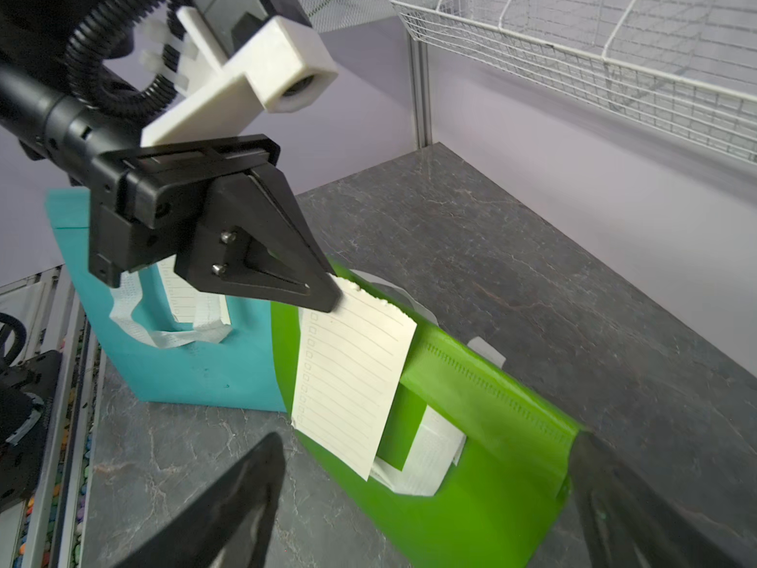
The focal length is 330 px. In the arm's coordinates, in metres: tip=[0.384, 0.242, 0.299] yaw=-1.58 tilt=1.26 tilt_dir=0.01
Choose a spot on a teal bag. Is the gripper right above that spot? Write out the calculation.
Teal bag: at (210, 374)
Going straight down, the gripper lands at: (439, 557)
Offset right in the image ≈ -0.256 m
Offset up in the image ≈ 0.150 m
Image right, in the arm's axes = (cos(yaw), sin(yaw)) = (cos(-1.58), sin(-1.58)) = (-0.009, -1.000)
Image up, in the arm's axes = (-sin(yaw), cos(yaw)) = (1.000, -0.009)
Move = offset right × image right + offset up × image up = -0.256 × (-0.009, -1.000) + 0.150 × (1.000, -0.009) = (0.152, 0.255) m
Target = tip + move = (0.384, 0.242) + (0.152, 0.255) = (0.536, 0.497) m
Distance to move = √(0.152² + 0.255²) = 0.297 m
Lined up (within 0.02 m)? 0.297 ≥ 0.02, so no
